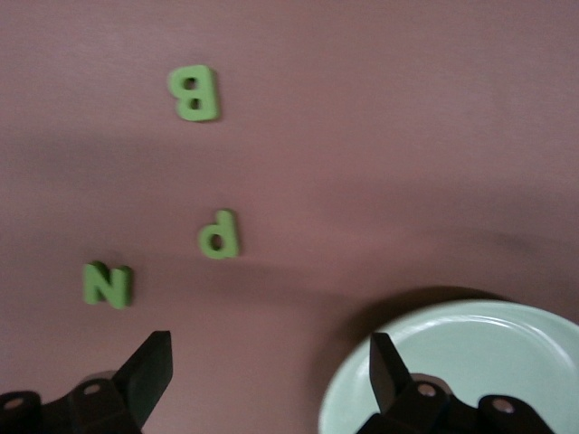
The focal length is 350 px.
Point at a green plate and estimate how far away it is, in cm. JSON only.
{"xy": [485, 347], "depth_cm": 23.9}
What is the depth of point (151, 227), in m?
0.240
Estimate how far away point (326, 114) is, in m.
0.212
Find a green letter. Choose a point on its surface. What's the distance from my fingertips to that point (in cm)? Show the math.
Where the fingertips would meet: pixel (270, 353), depth ~ 16.4 cm
Green letter: pixel (103, 285), depth ~ 24.5 cm
Ahead = object depth - fingertip depth = 24.5 - 16.4 = 8.1 cm
Right of the fingertips ~ -12.2 cm
Down from the fingertips ~ -1.7 cm
Straight-line distance = sqrt(ahead**2 + right**2 + down**2) = sqrt(8.1**2 + (-12.2)**2 + (-1.7)**2) = 14.7 cm
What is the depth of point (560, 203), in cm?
21.5
